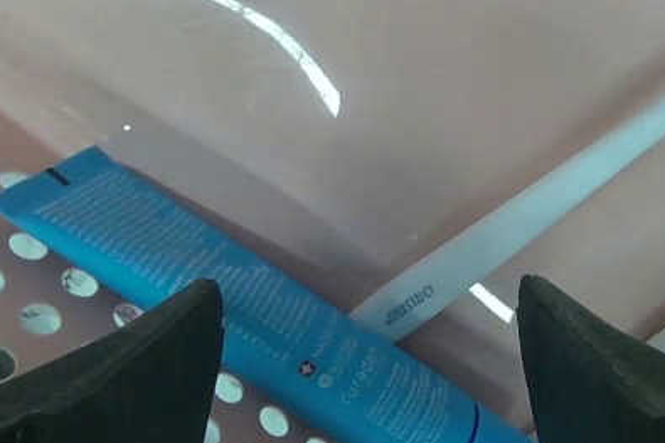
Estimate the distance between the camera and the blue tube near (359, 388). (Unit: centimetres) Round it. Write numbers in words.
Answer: Sixteen centimetres.
